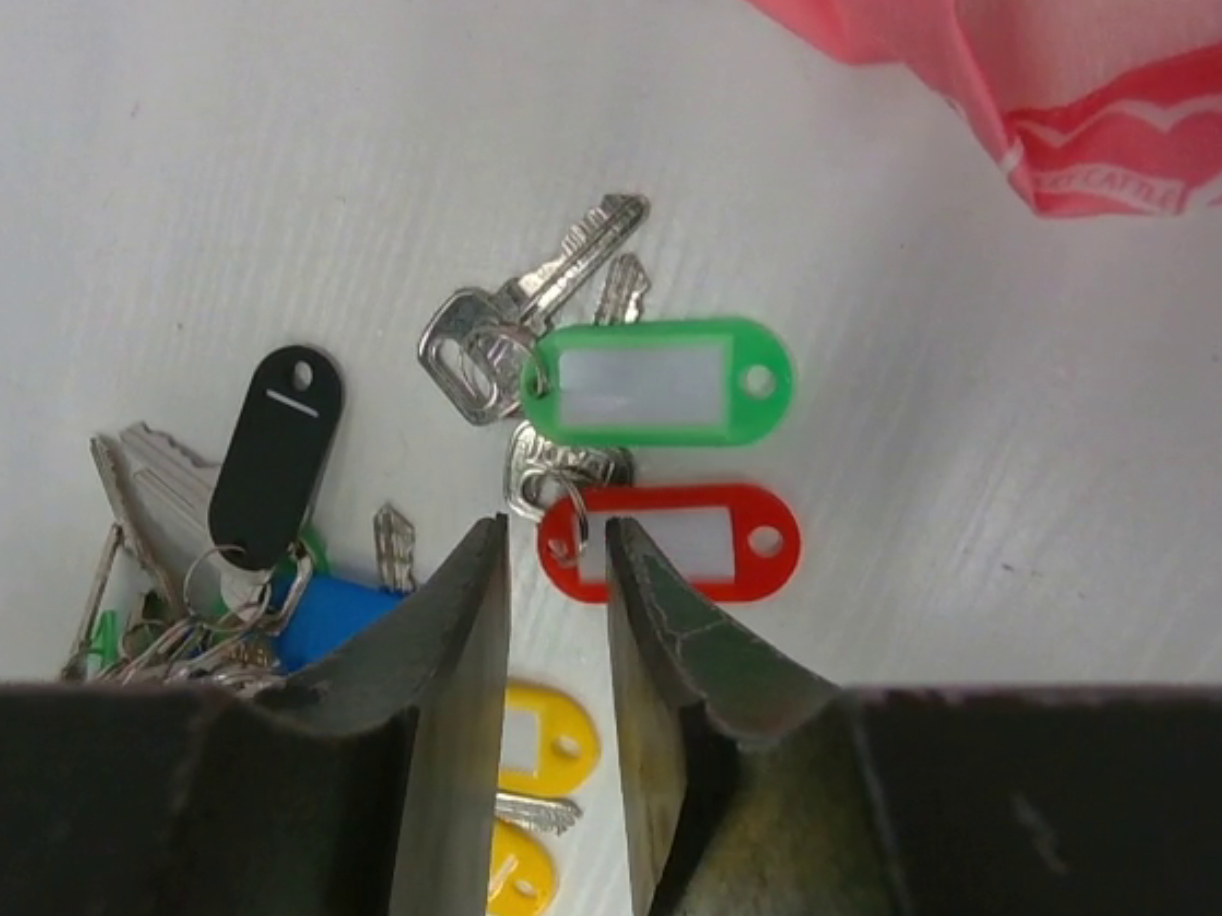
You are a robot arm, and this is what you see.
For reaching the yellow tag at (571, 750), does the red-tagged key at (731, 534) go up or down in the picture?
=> Down.
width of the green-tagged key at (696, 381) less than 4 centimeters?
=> Yes.
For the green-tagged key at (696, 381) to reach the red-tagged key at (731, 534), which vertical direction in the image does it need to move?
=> Down.
